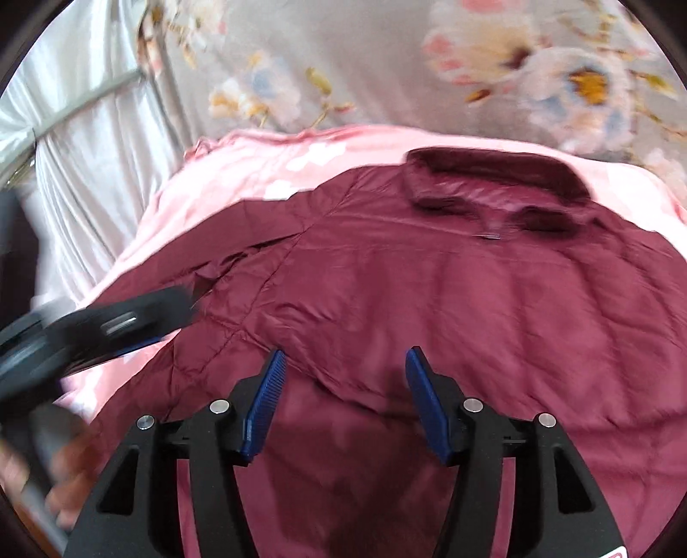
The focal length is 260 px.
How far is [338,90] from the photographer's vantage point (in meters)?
0.439

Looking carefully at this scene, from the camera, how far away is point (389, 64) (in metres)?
0.345

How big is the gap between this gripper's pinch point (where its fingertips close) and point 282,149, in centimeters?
55.5

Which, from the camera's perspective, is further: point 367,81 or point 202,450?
point 367,81

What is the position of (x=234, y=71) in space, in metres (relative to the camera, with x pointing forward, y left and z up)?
(0.457, 0.276, 0.539)

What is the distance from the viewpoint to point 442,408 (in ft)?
0.240

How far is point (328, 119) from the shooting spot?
51.7cm

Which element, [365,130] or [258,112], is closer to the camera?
[365,130]

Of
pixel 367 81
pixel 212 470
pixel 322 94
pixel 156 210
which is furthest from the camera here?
pixel 156 210

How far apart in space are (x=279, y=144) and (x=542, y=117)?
56.2 cm

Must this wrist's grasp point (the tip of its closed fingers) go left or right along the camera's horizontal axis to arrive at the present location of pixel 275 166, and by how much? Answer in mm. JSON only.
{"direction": "left", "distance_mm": 140}

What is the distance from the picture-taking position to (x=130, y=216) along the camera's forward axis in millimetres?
499

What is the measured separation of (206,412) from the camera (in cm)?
6.8

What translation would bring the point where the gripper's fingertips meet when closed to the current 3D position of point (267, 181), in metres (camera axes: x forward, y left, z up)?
(0.332, 0.147, 0.238)

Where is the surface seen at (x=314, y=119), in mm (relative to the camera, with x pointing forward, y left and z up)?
(529, 70, 392)

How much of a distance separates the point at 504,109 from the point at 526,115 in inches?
1.55

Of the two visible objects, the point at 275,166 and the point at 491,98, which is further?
the point at 275,166

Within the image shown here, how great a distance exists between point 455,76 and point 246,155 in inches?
18.08

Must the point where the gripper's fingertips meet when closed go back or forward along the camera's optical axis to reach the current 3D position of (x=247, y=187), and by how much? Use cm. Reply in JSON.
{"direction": "forward", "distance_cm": 32.5}

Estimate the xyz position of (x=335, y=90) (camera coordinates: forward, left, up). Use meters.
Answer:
(0.442, 0.019, 0.408)

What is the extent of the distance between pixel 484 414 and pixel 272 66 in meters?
0.678

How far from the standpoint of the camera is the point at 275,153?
1.693 ft

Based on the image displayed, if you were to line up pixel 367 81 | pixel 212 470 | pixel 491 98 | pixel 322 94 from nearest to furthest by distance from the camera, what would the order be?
pixel 212 470, pixel 491 98, pixel 367 81, pixel 322 94

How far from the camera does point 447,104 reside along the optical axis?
14.38 inches

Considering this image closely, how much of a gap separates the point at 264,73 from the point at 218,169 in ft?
0.848

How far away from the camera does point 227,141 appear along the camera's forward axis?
613 millimetres

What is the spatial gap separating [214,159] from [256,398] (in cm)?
67.9
